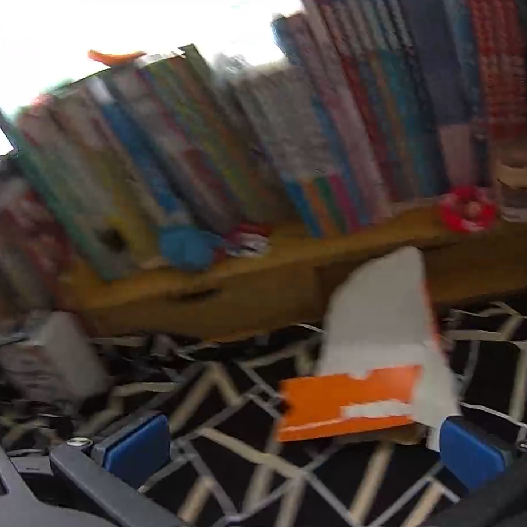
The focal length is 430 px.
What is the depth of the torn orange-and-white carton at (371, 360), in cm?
35.0
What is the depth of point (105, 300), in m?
0.422
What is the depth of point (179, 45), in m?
0.317
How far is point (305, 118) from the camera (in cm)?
32.2
